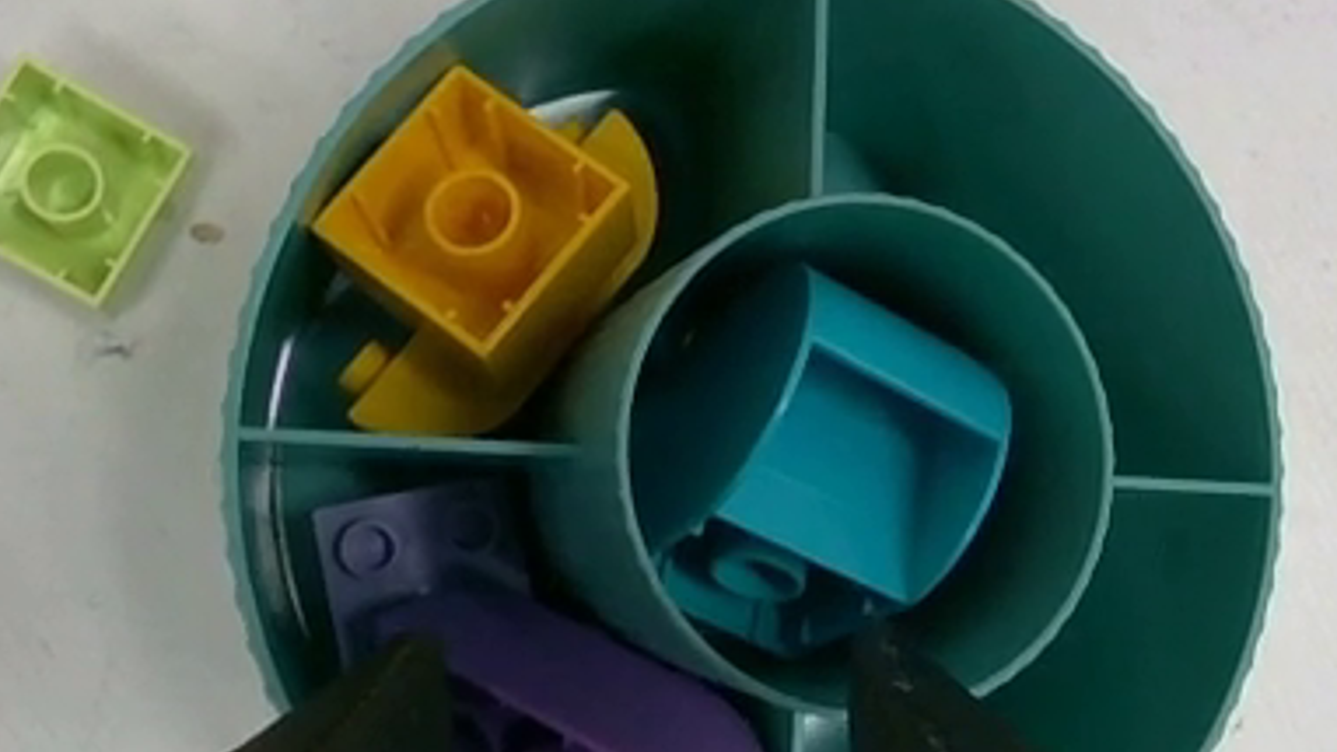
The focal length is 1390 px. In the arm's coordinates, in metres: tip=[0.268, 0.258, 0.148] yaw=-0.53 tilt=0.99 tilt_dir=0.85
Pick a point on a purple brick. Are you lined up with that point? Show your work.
Purple brick: pixel (404, 543)
Spot straight below the gripper: (565, 648)
Offset right in the image ≈ -0.021 m
Offset up in the image ≈ 0.016 m
Image right, in the arm's axes = (cos(yaw), sin(yaw)) = (cos(-0.53), sin(-0.53)) = (0.863, -0.506)
Image up, in the arm's axes = (-sin(yaw), cos(yaw)) = (0.506, 0.863)
Move = offset right · image right + offset up · image up = -0.021 · (0.863, -0.506) + 0.016 · (0.506, 0.863) = (-0.010, 0.024) m
New position = tip + move = (0.268, 0.258) + (-0.010, 0.024) = (0.258, 0.282) m
Distance to move = √((-0.010)² + 0.024²) = 0.026 m
Lined up (within 0.02 m)? 0.026 ≥ 0.02, so no
